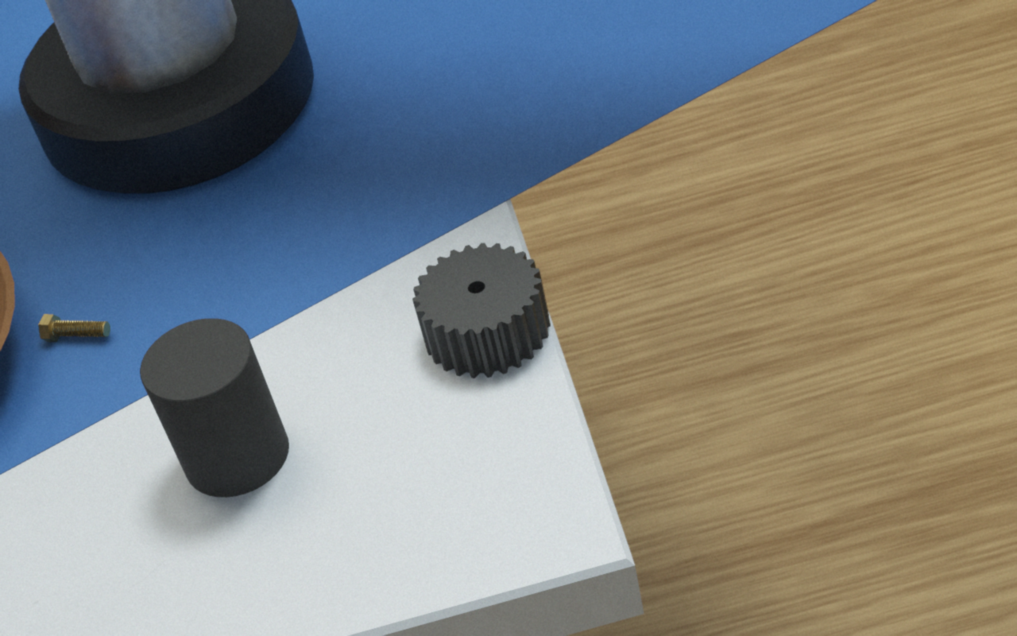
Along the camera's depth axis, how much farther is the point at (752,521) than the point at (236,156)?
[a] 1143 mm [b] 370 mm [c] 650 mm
[c]
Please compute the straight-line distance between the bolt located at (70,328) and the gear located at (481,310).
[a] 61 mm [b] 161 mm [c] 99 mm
[b]
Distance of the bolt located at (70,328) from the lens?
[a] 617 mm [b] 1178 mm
[a]
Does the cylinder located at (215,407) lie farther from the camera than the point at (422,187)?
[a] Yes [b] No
[b]
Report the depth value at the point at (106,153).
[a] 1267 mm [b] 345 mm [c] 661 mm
[c]
